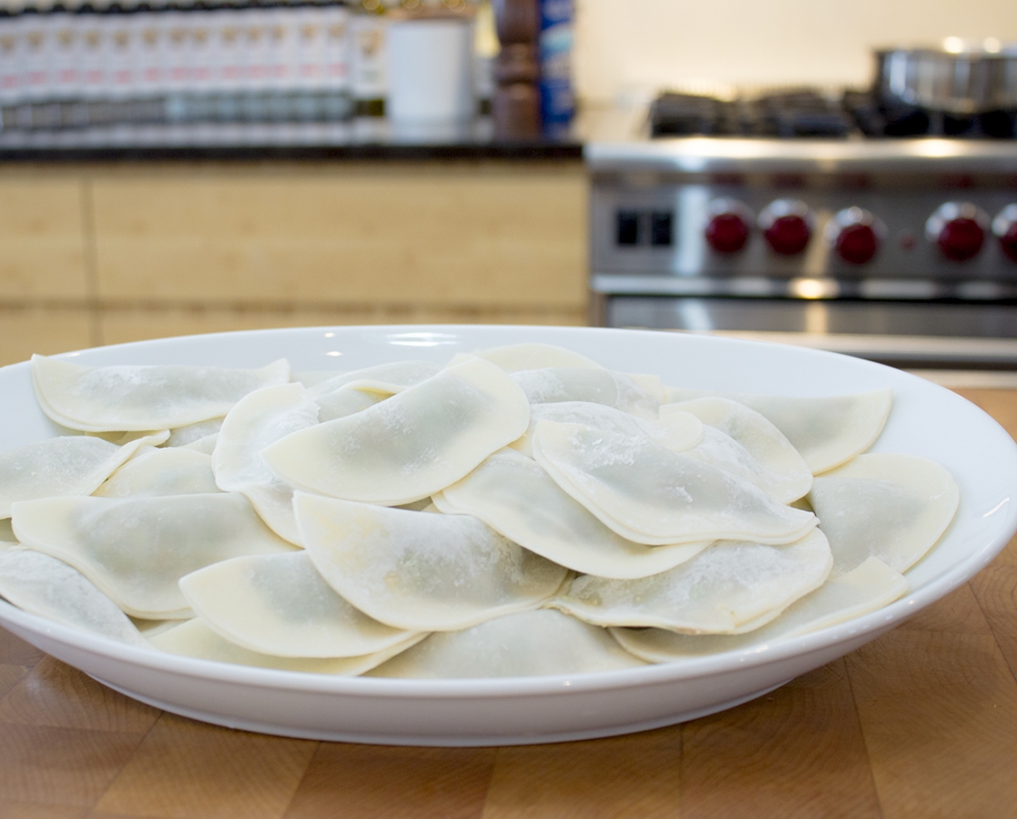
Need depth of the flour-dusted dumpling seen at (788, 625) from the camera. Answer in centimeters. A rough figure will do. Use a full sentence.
Along the camera's viewing axis, the flour-dusted dumpling seen at (788, 625) is 47 centimeters out.
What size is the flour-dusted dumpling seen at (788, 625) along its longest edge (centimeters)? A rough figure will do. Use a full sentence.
From one end to the other, the flour-dusted dumpling seen at (788, 625) is roughly 8 centimeters.
